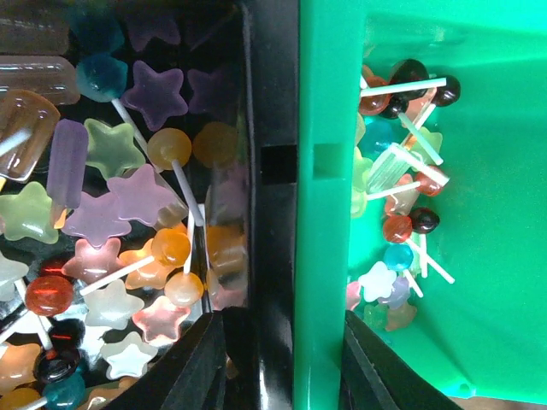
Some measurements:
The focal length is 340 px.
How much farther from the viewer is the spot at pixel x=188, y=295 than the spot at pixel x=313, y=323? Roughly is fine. Around 54 mm, I think.
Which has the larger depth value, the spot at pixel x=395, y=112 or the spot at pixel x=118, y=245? It's the spot at pixel x=395, y=112.
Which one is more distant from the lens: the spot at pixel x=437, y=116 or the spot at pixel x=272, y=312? I'd go with the spot at pixel x=437, y=116.
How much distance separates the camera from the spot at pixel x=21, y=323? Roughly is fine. 125 mm or so.
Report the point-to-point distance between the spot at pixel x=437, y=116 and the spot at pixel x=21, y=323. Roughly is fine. Best guess: 201 mm.
